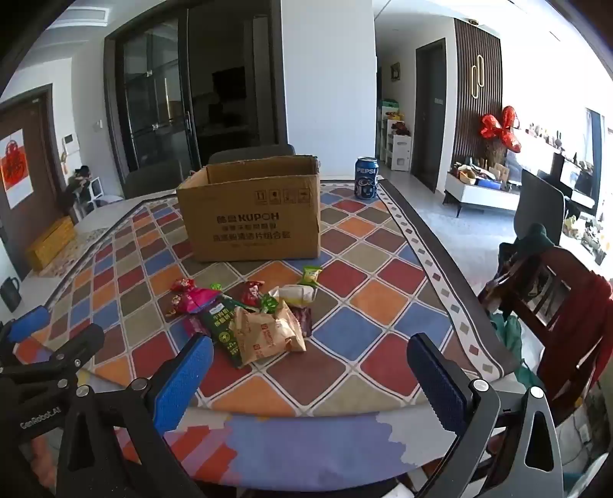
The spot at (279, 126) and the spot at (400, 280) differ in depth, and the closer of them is the spot at (400, 280).
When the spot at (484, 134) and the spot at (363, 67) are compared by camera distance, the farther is the spot at (484, 134).
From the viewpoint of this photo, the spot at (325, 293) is 1.1 ft away.
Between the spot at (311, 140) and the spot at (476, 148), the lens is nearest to the spot at (311, 140).
